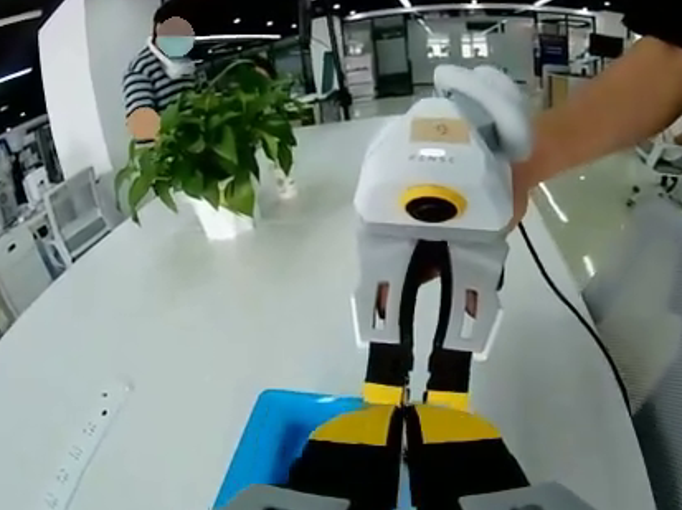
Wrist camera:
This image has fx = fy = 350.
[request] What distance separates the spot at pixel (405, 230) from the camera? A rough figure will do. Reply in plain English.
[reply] From the viewpoint of this photo, the spot at pixel (405, 230) is 0.18 meters away.
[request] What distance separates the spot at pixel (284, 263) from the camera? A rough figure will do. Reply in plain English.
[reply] From the viewpoint of this photo, the spot at pixel (284, 263) is 0.58 meters away.
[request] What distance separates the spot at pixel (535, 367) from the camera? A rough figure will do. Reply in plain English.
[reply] From the viewpoint of this photo, the spot at pixel (535, 367) is 0.30 meters away.
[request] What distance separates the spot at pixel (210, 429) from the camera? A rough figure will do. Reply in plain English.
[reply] From the viewpoint of this photo, the spot at pixel (210, 429) is 0.32 meters away.
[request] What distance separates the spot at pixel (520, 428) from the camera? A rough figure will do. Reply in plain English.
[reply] From the viewpoint of this photo, the spot at pixel (520, 428) is 0.25 meters away.
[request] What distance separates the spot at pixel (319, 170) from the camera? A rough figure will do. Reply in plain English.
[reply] From the viewpoint of this photo, the spot at pixel (319, 170) is 1.00 meters away.
